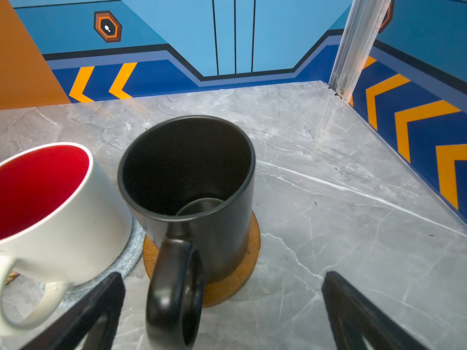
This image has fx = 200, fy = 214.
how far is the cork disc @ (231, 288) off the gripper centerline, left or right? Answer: Right: 0.6 centimetres
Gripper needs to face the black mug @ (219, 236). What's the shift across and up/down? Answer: Left: 0.3 centimetres, up: 0.8 centimetres
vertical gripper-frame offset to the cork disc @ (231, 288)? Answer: Down: 6.4 centimetres
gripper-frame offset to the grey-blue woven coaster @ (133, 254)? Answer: Left: 8.6 centimetres, down: 6.3 centimetres, forward: 7.1 centimetres
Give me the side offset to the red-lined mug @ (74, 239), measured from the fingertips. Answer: Left: 10.2 centimetres
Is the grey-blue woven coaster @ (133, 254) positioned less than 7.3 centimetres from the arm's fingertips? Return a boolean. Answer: False
